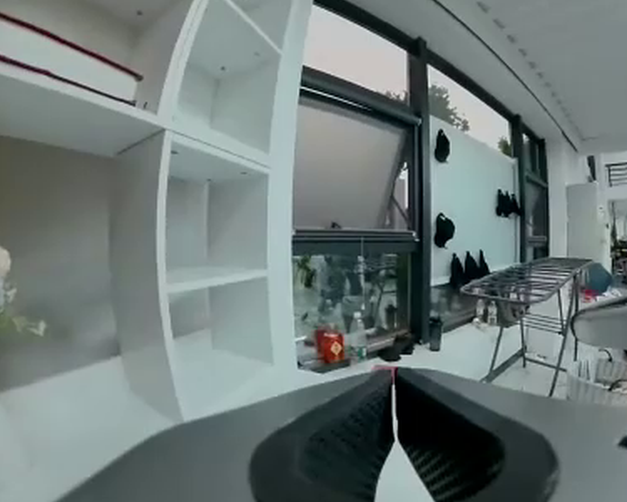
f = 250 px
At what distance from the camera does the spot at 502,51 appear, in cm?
It's 132.1 cm away.
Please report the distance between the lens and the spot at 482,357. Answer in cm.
Approximately 133.1 cm.
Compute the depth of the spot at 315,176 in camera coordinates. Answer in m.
Maybe 1.327 m.
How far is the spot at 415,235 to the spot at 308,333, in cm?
They're about 85.3 cm apart.
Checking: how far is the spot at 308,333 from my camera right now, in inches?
52.5 in from the camera.
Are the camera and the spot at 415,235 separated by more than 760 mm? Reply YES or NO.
YES
